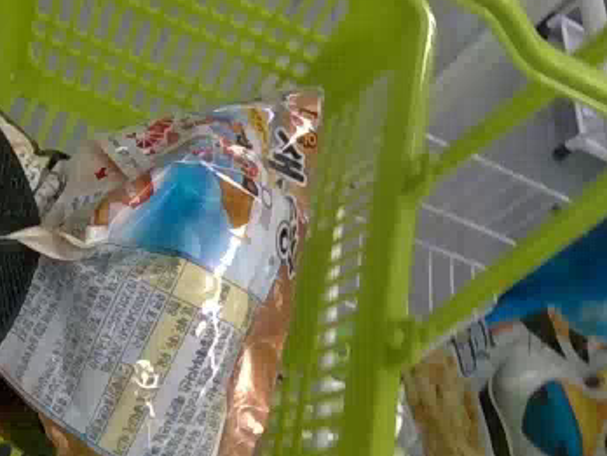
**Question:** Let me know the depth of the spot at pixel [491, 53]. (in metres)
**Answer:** Close to 0.462 m.

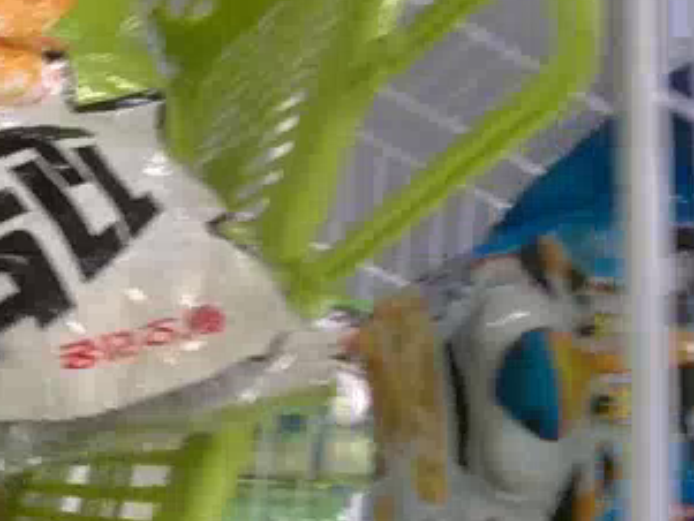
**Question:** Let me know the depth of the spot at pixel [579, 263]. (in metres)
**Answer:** Close to 0.452 m.

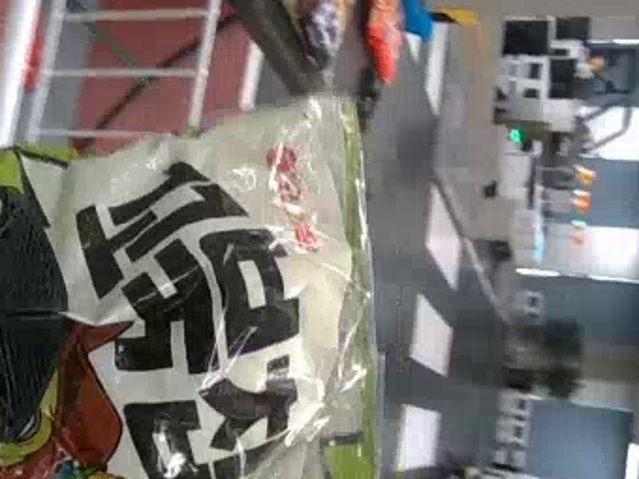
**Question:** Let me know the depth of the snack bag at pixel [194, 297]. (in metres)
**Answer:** Close to 0.178 m.

